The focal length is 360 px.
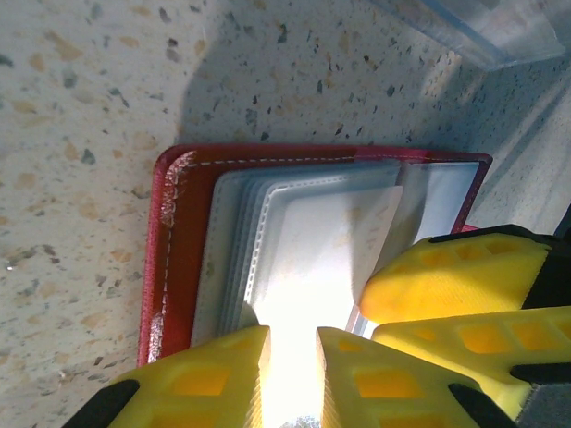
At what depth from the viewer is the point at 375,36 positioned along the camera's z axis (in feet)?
0.301

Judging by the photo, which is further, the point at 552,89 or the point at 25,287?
the point at 552,89

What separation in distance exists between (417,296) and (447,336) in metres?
0.032

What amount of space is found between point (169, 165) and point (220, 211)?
1.4 centimetres

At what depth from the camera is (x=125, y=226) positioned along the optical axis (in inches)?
2.71

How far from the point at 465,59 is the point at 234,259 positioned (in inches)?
4.43

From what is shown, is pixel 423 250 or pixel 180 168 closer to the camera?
pixel 180 168

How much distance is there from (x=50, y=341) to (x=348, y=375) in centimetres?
5.7

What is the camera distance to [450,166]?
0.139m

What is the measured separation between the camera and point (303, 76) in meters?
0.082

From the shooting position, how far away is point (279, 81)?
7.8cm

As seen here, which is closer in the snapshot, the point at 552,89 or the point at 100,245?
the point at 100,245

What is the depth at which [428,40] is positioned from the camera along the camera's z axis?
108 mm

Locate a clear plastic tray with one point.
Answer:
(490, 28)

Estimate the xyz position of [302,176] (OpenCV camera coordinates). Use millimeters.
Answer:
(4, -8, 78)

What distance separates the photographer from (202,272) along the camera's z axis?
76mm

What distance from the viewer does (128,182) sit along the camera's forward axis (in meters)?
0.065

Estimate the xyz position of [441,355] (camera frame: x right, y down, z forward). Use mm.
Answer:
(40, 36, 91)
